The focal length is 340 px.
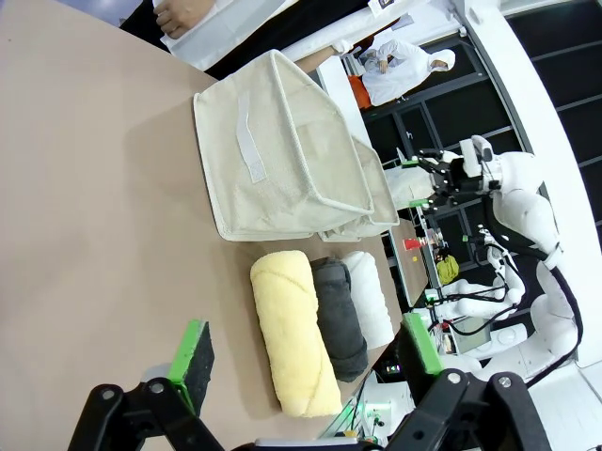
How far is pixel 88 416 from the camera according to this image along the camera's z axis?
0.07m

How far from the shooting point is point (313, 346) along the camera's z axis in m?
0.40

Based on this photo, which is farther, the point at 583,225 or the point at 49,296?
the point at 583,225

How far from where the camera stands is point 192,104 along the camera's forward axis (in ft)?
1.45

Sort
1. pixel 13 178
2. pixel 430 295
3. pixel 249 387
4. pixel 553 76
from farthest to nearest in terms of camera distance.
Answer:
1. pixel 553 76
2. pixel 430 295
3. pixel 249 387
4. pixel 13 178

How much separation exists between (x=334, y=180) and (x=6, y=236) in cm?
55.0

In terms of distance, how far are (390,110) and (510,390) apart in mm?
4499

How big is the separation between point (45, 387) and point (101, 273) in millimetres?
110

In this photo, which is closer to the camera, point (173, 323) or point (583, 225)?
point (173, 323)

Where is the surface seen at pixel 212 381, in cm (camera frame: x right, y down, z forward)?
(-9.2, 15.8, 32.5)

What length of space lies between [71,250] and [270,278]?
9.30 inches

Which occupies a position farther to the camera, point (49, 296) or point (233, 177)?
point (233, 177)

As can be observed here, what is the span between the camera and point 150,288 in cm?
29.9

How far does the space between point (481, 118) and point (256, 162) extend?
427.2cm

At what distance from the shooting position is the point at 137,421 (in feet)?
0.27

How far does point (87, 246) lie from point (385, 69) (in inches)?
101.51

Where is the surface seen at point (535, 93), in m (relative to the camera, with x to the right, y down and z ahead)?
(2.923, -1.710, 3.270)

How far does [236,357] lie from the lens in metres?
0.37

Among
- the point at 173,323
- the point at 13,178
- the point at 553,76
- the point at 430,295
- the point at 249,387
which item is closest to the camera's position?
the point at 13,178

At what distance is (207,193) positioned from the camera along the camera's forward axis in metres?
0.42

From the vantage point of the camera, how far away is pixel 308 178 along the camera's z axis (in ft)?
1.20

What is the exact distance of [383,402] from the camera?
0.95 metres

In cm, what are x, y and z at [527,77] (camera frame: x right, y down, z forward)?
(283.7, -192.2, 328.1)
